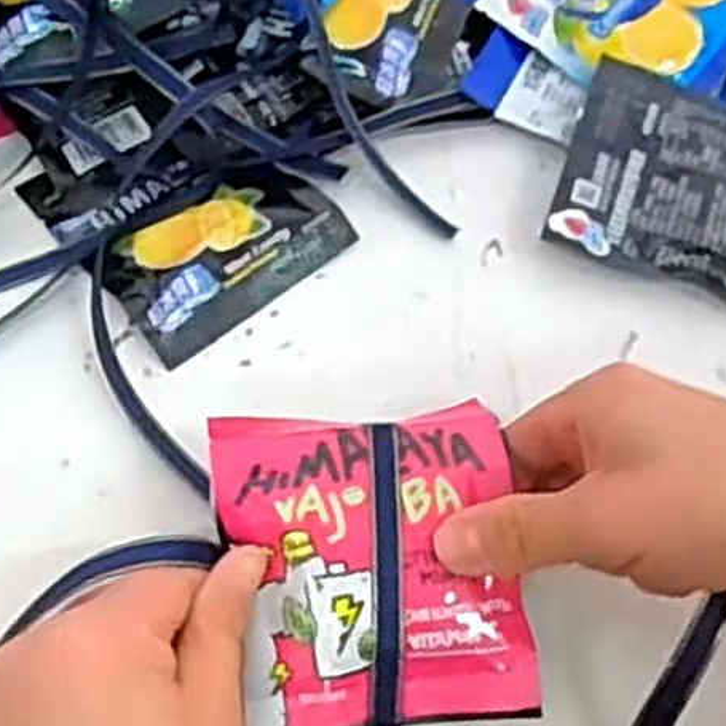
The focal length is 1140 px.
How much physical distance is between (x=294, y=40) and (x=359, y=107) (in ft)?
0.125

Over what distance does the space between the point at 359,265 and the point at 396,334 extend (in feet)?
0.102

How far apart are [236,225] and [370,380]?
3.05 inches

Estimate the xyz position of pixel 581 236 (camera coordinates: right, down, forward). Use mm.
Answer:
(80, -46, 419)

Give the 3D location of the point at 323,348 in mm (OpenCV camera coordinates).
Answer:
(-15, -5, 411)

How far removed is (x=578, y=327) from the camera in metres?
0.417

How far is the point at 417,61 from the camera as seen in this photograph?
1.495ft

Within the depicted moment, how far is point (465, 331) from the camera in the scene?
41.8 cm

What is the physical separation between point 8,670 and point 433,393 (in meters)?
0.179

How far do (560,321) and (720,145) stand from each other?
0.320 ft

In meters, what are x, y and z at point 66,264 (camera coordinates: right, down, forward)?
(-0.112, -0.037, 0.422)

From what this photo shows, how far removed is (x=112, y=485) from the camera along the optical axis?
0.382 metres

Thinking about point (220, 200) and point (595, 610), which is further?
point (220, 200)

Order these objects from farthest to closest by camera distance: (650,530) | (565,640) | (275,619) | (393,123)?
(393,123)
(565,640)
(275,619)
(650,530)

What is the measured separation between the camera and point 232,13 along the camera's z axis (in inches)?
17.51

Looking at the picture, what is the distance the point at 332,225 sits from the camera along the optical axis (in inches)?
16.72

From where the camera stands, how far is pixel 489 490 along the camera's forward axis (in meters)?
0.340

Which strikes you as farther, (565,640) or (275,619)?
(565,640)

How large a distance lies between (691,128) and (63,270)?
24.7 cm

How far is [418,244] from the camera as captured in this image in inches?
17.00

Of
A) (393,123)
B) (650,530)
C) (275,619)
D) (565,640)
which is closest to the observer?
(650,530)

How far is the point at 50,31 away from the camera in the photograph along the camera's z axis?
0.430 m

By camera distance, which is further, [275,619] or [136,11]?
[136,11]
